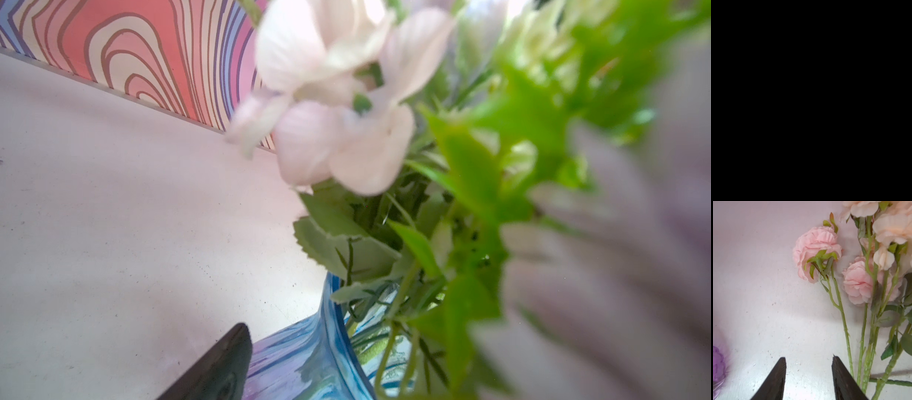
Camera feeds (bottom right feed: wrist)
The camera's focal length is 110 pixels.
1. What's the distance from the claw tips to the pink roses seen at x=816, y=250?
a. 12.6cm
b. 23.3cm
a. 12.6cm
